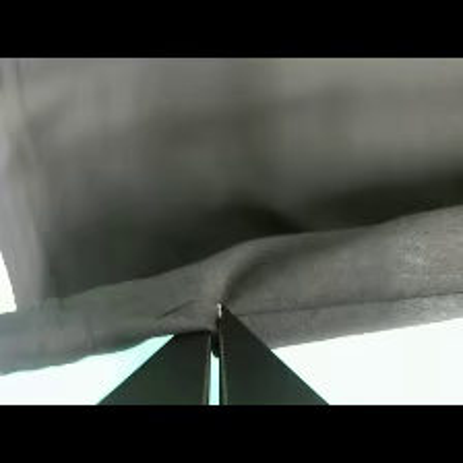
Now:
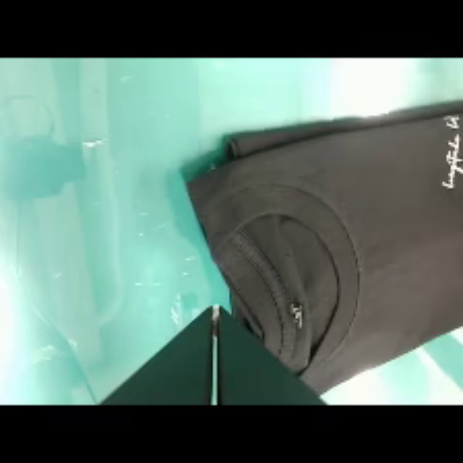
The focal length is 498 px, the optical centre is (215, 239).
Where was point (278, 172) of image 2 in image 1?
out of view
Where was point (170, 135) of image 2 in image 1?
out of view
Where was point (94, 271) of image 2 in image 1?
out of view
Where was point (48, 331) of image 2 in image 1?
out of view
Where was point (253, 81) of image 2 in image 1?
out of view
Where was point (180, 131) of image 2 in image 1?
out of view
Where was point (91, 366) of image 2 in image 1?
out of view
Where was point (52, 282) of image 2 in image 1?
out of view
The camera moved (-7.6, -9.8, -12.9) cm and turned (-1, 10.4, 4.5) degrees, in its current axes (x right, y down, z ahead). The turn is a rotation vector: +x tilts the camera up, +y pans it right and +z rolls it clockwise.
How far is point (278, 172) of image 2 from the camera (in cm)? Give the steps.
In image 1: out of view, so can't triangulate
Depth by eye: about 32.9 cm
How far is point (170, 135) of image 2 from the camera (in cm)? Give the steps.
In image 1: out of view, so can't triangulate
Depth by eye: about 31.8 cm
